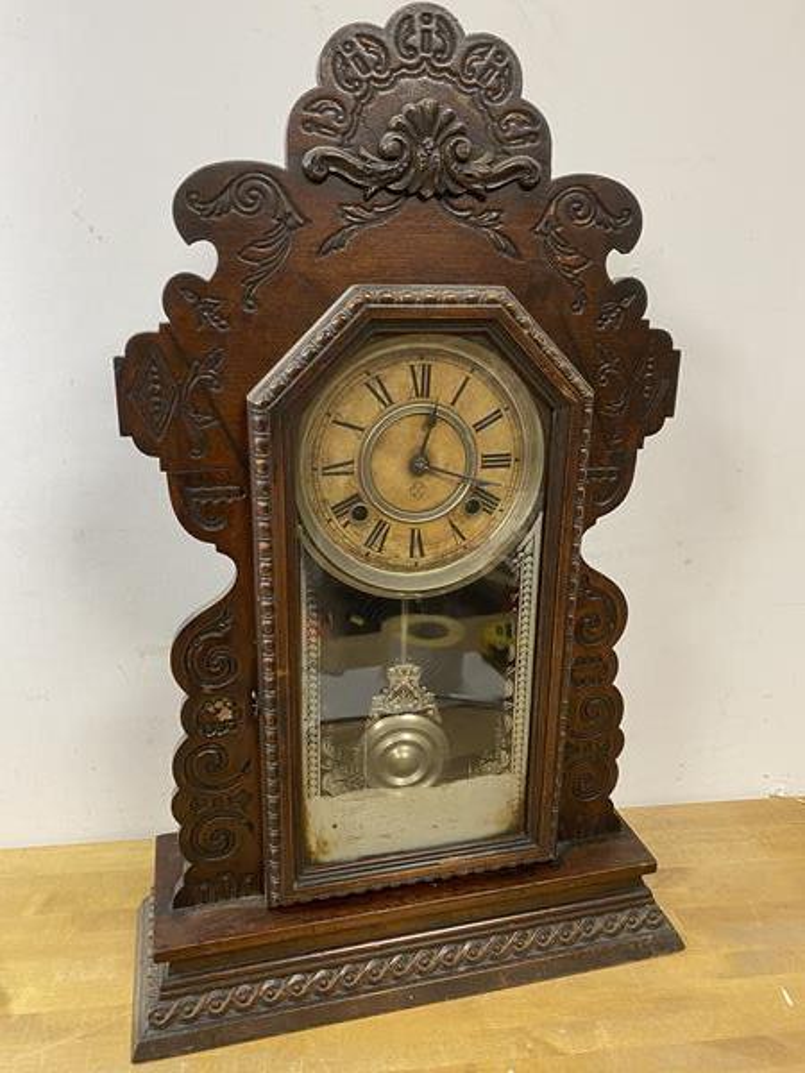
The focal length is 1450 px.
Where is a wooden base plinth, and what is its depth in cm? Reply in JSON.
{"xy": [385, 948], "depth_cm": 84.8}
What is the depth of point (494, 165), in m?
0.758
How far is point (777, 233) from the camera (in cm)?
96.0
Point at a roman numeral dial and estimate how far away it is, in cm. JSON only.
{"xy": [417, 462], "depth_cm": 79.6}
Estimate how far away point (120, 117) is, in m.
0.865
